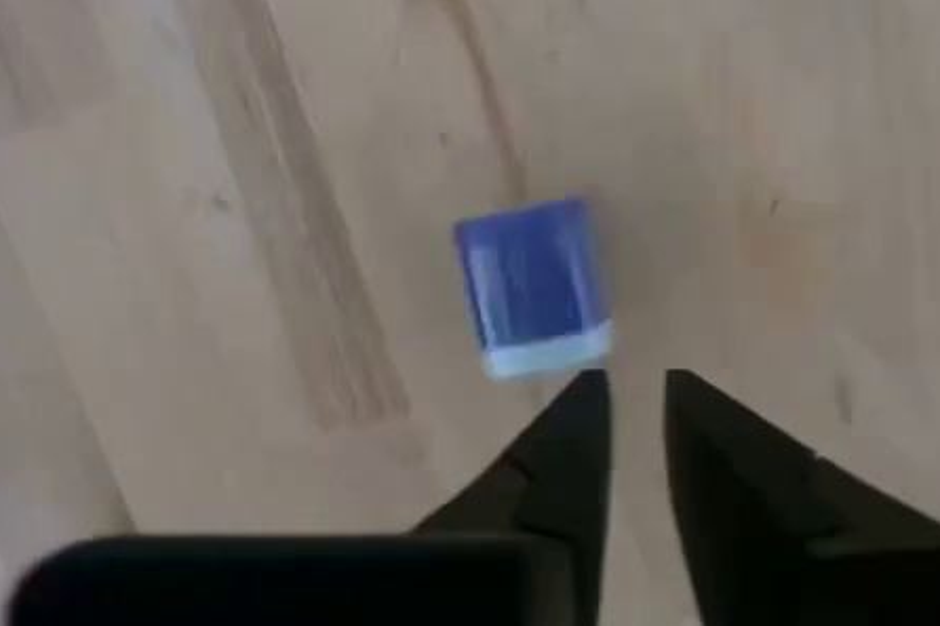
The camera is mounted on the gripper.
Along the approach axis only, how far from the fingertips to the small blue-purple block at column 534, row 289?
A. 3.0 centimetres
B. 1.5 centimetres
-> A
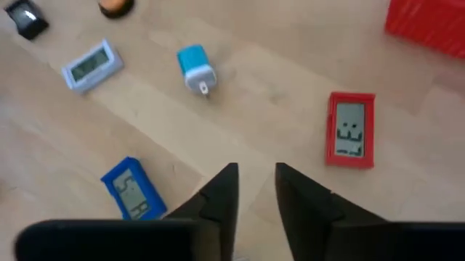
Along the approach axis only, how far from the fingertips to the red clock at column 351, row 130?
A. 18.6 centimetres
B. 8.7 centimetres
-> B
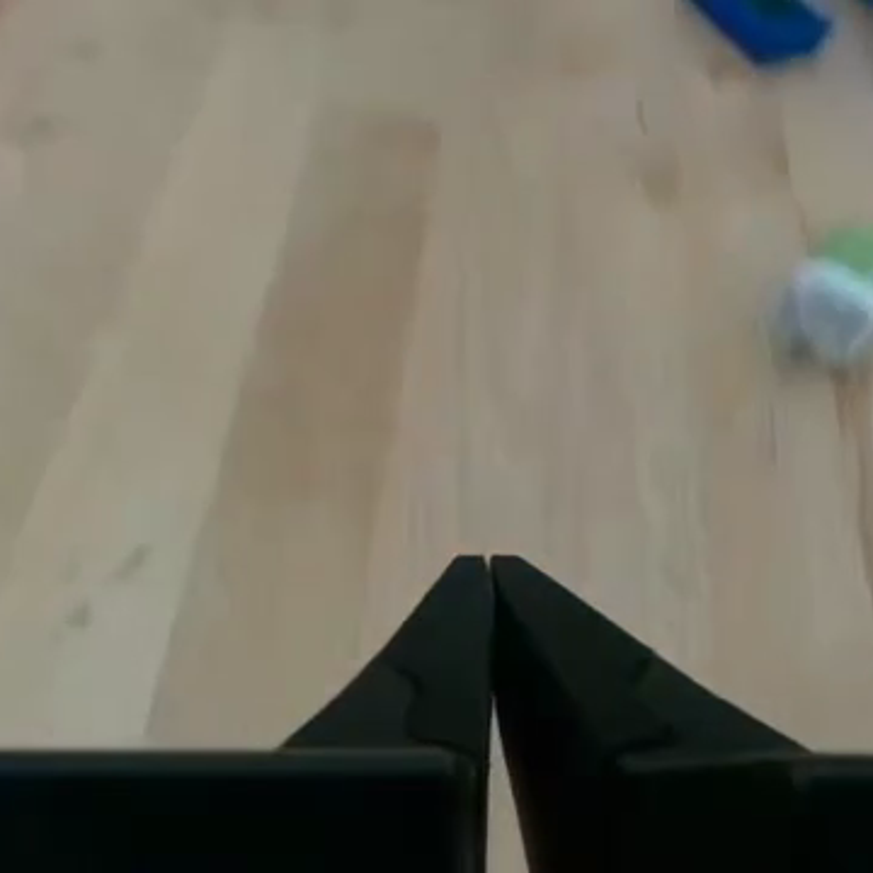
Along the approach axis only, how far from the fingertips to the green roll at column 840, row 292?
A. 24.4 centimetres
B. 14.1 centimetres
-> B
